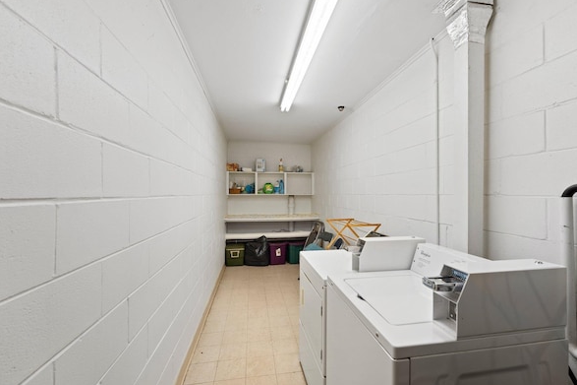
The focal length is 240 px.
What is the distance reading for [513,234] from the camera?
1.24 m

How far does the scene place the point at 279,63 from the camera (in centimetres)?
212

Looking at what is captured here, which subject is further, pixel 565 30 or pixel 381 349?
pixel 565 30

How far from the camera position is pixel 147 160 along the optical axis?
48.5 inches

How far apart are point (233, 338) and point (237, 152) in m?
3.67

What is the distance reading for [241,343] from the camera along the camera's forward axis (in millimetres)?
2174

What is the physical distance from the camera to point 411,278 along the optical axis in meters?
1.29

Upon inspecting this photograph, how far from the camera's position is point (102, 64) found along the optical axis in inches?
35.0

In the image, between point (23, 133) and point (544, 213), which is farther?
point (544, 213)

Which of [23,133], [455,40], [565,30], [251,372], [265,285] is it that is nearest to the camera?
[23,133]

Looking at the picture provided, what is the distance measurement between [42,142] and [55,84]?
0.17 meters

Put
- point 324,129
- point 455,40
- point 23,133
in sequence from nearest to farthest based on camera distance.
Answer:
point 23,133 → point 455,40 → point 324,129

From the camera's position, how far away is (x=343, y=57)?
202cm

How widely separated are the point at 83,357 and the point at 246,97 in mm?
2659

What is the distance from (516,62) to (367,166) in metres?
1.62

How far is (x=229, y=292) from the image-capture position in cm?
327

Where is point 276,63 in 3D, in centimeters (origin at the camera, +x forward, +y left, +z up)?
(212, 10, 111)

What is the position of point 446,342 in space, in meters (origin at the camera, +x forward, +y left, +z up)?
(0.75, -0.51, -0.48)

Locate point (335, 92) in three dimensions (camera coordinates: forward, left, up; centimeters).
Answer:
(267, -53, 110)

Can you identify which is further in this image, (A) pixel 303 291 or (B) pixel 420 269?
(A) pixel 303 291

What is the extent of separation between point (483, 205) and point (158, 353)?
2.03 meters

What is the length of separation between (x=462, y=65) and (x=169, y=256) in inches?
82.4

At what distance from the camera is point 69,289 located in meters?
0.71
